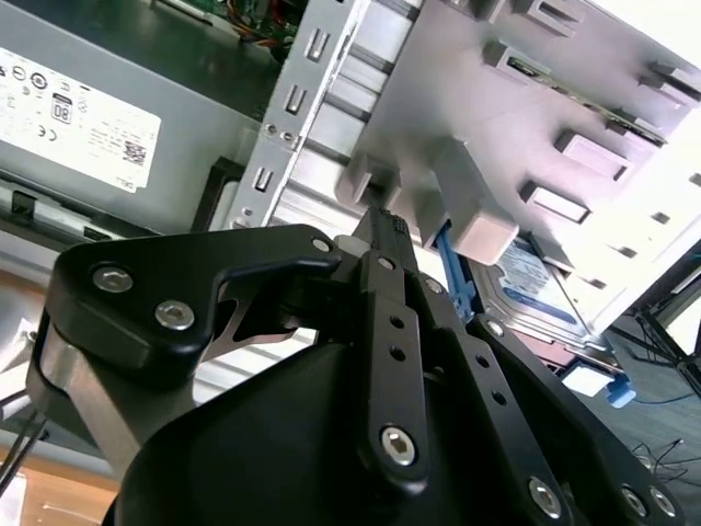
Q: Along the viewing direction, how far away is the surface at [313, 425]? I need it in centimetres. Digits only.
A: 7.0
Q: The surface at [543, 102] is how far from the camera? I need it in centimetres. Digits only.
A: 32.4
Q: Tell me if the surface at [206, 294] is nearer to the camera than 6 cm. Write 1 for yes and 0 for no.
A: 0
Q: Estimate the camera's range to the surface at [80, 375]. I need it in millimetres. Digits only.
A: 74
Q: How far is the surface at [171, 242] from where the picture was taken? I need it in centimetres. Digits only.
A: 9.1
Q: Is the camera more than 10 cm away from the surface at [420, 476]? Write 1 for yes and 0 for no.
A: 0
